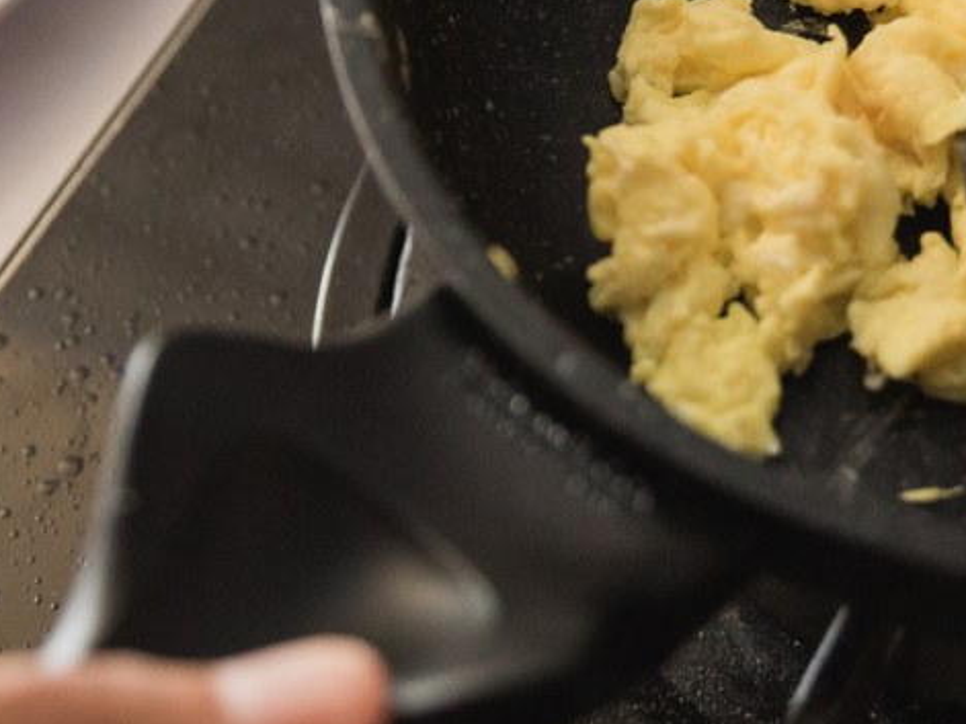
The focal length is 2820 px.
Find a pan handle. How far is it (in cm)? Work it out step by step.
Position in the image: (390, 528)
Endpoints: (107, 470), (722, 597)
Span in the image = sqrt((722 - 107)^2 + (597 - 470)^2) = 628 px
True span ≈ 6.8 cm
Distance from the camera = focal length * true span / span in the image = 2820 * 6.8 / 628 = 30.5 cm
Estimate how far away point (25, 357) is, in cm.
41.2
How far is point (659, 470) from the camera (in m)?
0.310
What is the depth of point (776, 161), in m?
0.374
